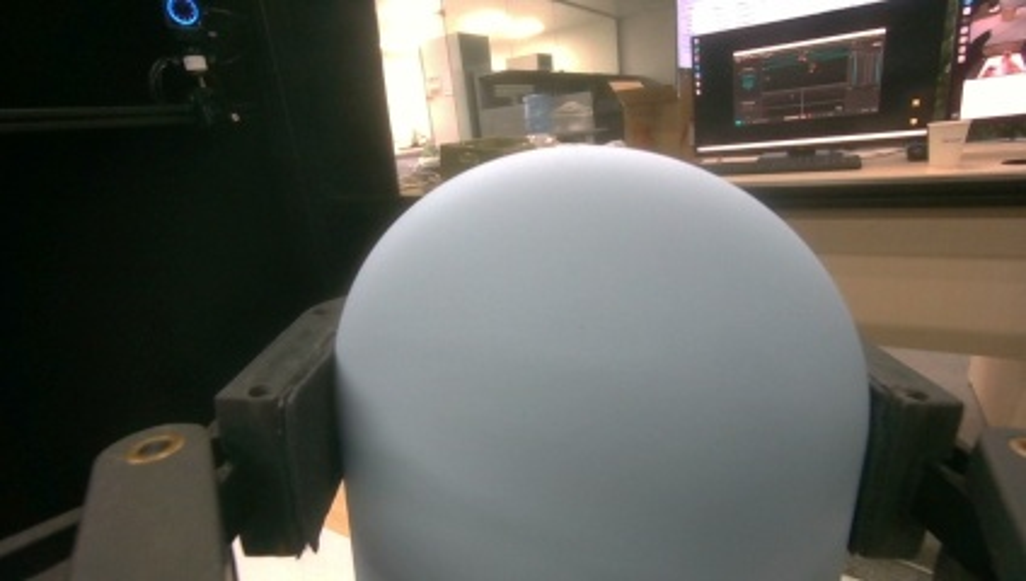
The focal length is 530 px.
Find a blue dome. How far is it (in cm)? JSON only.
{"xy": [601, 364], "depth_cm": 6.4}
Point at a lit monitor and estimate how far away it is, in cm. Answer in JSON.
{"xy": [811, 73], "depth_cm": 146.8}
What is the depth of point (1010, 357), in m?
1.16
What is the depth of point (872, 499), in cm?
7.3
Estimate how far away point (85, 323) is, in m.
1.07
